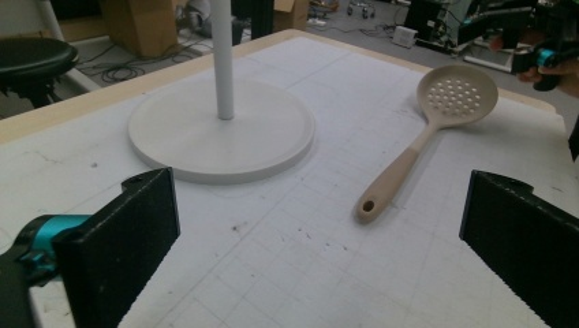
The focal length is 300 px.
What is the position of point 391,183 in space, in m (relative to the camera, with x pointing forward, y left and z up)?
(0.282, -0.096, -0.019)

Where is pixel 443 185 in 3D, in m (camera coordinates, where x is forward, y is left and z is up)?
(0.312, -0.162, -0.022)

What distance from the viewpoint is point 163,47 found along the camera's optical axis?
2.10 m

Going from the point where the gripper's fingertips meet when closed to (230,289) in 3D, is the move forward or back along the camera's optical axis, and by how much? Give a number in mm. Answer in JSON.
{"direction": "forward", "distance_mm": 87}

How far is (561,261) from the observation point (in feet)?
0.20

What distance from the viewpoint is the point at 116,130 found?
0.33 meters

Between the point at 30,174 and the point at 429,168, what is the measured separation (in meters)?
0.40

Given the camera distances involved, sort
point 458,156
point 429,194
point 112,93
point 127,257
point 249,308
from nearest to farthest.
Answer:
point 127,257 < point 249,308 < point 429,194 < point 458,156 < point 112,93

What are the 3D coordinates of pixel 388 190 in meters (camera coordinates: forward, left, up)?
(0.274, -0.091, -0.025)

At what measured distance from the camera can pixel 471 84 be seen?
423mm

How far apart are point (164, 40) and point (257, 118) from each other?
2085 mm

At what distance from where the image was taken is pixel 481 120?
1.438 feet

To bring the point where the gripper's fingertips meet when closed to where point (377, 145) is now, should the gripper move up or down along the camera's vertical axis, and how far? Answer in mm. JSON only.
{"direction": "up", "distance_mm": 30}

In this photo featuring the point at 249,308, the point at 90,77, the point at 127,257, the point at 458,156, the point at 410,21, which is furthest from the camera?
the point at 410,21

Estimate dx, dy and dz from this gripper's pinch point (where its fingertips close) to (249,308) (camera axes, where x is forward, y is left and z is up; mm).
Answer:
(79, 36, -86)

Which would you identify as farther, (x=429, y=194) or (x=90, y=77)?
(x=90, y=77)

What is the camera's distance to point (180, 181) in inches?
10.89

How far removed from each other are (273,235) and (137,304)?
10.4 cm

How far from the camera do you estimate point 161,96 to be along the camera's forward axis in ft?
1.23

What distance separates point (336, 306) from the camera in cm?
19.9

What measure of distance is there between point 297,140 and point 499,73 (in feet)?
9.98

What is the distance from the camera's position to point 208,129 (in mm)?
328

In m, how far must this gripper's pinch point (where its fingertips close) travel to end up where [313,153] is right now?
0.22

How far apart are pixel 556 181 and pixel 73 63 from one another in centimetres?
126.4

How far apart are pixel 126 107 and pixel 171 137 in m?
0.11

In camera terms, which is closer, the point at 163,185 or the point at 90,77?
the point at 163,185

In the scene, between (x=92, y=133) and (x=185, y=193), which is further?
(x=92, y=133)
